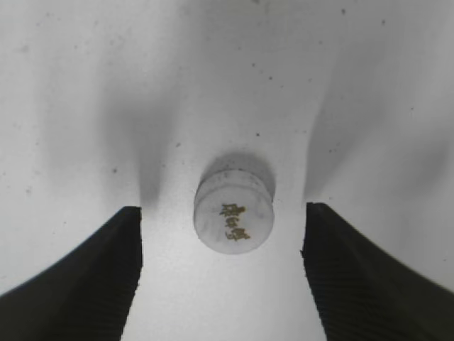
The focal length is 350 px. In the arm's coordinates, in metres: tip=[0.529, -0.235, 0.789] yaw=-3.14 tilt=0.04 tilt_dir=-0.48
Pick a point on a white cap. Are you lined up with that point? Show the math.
White cap: pixel (234, 214)
Spot straight below the gripper: (225, 230)
Error right in the image ≈ 0.003 m
Error up in the image ≈ 0.006 m
Image right, in the arm's axes = (cos(yaw), sin(yaw)) = (cos(-3.14), sin(-3.14)) = (-1.000, -0.002)
Image up, in the arm's axes = (-sin(yaw), cos(yaw)) = (0.002, -1.000)
Move = error right × image right + error up × image up = 0.003 × (-1.000, -0.002) + 0.006 × (0.002, -1.000) = (-0.003, -0.006) m
Goal = tip + move = (0.529, -0.235) + (-0.003, -0.006) = (0.526, -0.241) m
Length of the move = √((-0.003)² + (-0.006)²) = 0.007 m
Lined up (within 0.02 m)? 0.007 < 0.02, so yes
